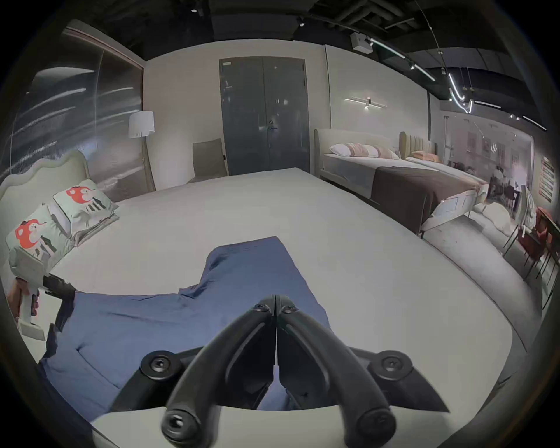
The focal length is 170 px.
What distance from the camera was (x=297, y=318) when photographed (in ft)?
0.253

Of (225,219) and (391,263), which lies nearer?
(391,263)

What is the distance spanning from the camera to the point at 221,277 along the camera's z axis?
10.91 inches

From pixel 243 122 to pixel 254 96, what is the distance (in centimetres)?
48.6

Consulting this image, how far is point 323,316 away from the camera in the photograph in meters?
0.204

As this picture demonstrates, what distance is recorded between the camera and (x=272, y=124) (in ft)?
7.899

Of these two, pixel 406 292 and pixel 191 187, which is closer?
pixel 406 292

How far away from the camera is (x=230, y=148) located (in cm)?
243.2

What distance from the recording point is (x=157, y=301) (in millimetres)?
223

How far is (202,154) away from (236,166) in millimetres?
915

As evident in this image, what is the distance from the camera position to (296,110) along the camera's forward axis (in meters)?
2.365

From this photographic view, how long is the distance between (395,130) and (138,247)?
14.875 feet

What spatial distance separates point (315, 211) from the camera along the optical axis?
0.527 meters

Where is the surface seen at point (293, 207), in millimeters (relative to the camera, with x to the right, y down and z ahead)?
(45, -61, 566)

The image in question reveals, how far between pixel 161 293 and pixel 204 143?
1.944 meters

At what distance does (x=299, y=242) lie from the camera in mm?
381

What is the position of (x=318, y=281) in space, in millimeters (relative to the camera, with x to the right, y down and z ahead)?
(67, 98, 271)

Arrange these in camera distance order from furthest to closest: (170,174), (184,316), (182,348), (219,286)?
(170,174) > (219,286) > (184,316) > (182,348)

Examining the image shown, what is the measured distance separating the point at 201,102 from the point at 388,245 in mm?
2944

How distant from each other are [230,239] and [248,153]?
98.18 inches

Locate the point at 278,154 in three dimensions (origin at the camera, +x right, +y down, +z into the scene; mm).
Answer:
(-34, -1204, 2672)

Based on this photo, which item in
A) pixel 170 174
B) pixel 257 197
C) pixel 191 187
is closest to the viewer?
pixel 257 197

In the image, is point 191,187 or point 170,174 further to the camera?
point 170,174
